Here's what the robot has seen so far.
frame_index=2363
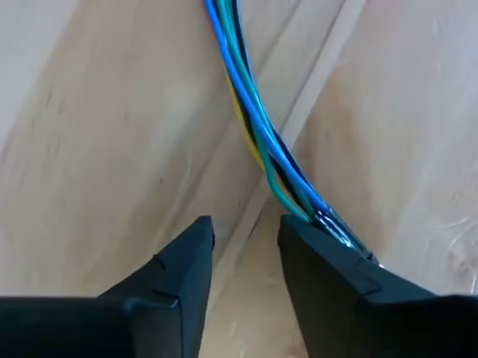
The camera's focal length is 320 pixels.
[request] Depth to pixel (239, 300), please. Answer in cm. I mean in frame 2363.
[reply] approx. 11.0 cm
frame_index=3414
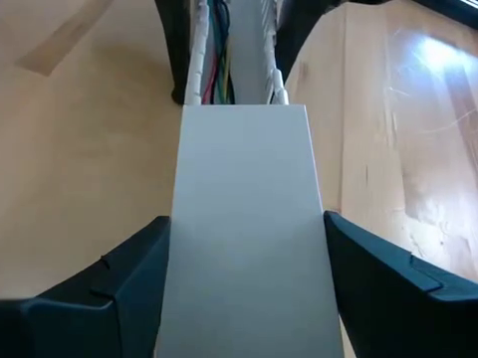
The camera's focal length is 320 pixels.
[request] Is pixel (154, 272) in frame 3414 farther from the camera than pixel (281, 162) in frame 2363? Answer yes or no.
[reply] no
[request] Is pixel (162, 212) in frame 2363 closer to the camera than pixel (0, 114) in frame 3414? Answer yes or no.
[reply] yes
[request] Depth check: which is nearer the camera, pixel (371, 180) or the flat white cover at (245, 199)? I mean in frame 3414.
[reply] the flat white cover at (245, 199)
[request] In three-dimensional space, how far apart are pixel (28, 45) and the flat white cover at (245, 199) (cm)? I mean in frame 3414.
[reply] approx. 16.1 cm
